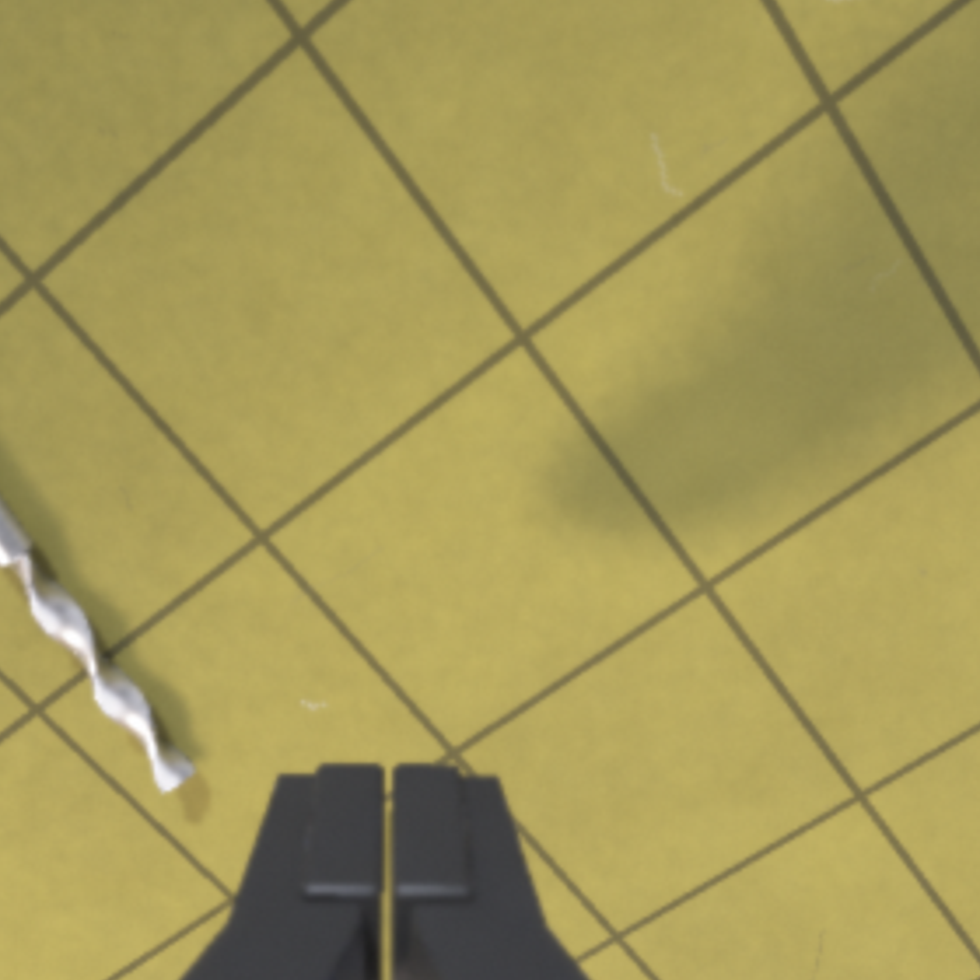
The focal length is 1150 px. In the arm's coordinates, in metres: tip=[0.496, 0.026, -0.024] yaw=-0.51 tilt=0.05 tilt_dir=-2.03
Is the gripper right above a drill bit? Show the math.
Drill bit: pixel (5, 540)
Going straight down, the gripper lands at: (388, 645)
Error right in the picture ≈ -0.050 m
Error up in the picture ≈ 0.018 m
Picture right, in the arm's axes = (cos(yaw), sin(yaw)) = (cos(-0.51), sin(-0.51)) = (0.873, -0.488)
Picture up, in the arm's axes = (-sin(yaw), cos(yaw)) = (0.488, 0.873)
Move = error right * picture right + error up * picture up = -0.050 * (0.873, -0.488) + 0.018 * (0.488, 0.873) = (-0.035, 0.040) m
Goal = tip + move = (0.496, 0.026) + (-0.035, 0.040) = (0.461, 0.066) m
Length of the move = sqrt((-0.035)^2 + 0.040^2) = 0.053 m
Lined up (within 0.02 m)? 0.053 >= 0.02, so no
